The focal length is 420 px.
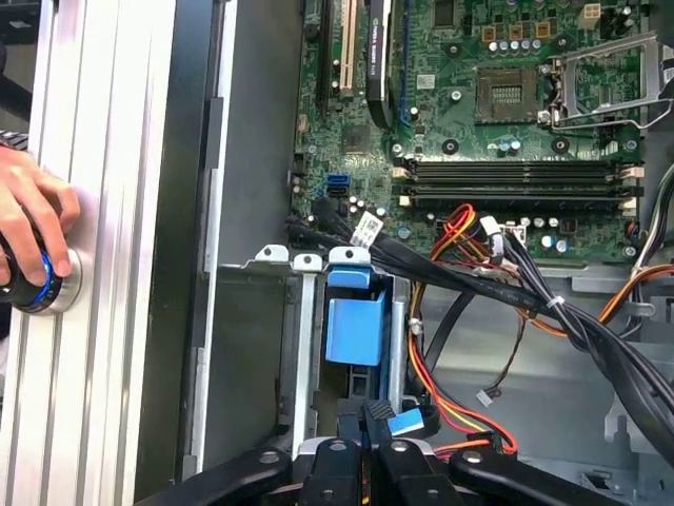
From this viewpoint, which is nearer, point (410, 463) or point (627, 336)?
point (410, 463)

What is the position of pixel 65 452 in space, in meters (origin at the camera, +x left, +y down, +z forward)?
(0.249, 0.180, 0.383)

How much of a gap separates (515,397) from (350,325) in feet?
0.635

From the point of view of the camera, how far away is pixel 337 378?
0.578 ft

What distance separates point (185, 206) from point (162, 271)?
1.14 inches

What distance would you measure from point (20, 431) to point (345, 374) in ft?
1.297

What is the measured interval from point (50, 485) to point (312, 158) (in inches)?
15.10

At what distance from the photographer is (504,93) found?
0.987ft

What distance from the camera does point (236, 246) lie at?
0.233 m

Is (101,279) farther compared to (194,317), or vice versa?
(101,279)

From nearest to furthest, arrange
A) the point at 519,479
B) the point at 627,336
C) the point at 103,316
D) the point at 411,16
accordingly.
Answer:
the point at 519,479 → the point at 627,336 → the point at 411,16 → the point at 103,316

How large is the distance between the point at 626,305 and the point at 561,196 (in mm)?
78

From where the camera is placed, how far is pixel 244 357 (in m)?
0.261

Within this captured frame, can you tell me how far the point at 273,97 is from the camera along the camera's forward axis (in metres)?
0.286

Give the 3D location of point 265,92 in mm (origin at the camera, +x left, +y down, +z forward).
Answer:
(45, -108, 273)

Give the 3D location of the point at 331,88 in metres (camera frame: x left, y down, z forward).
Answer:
(0.003, -0.134, 0.329)

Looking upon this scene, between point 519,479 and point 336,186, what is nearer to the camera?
point 519,479

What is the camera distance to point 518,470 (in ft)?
0.336

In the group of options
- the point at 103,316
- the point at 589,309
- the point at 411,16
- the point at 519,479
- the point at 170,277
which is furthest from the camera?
the point at 103,316

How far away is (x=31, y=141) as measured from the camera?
1.374 feet

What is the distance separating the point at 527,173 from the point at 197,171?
0.726ft

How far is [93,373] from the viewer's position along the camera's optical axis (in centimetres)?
38.3

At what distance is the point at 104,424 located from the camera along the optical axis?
378 millimetres
